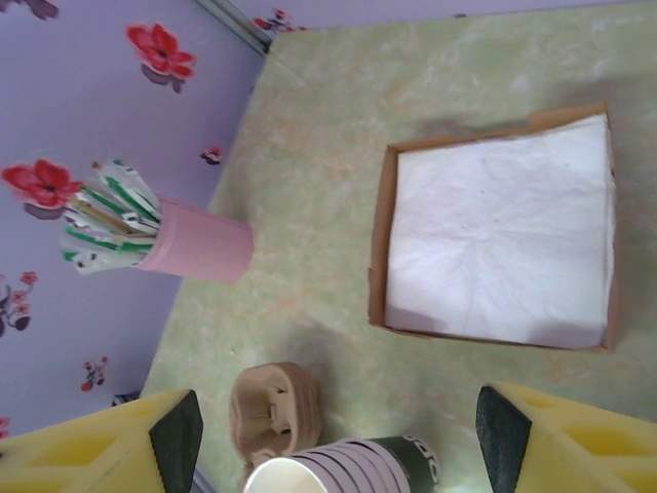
Q: For the spot at column 279, row 39 and the spot at column 540, row 263, whose distance to the camera is larger?
A: the spot at column 279, row 39
Q: Which of the two, the spot at column 218, row 241 or the spot at column 133, row 217, is further from the camera?
A: the spot at column 218, row 241
Q: When you look at this photo, can you tell me which of the two, the spot at column 285, row 280 or the spot at column 381, row 229, is positioned farther away from the camera that took it?
A: the spot at column 285, row 280
Q: Please report the distance between the lens and the spot at column 84, row 321. Use cm.
A: 68.4 cm
Q: How long would a straight line from the spot at column 133, row 217 to the spot at column 84, row 321 be in cm?
A: 34.3 cm
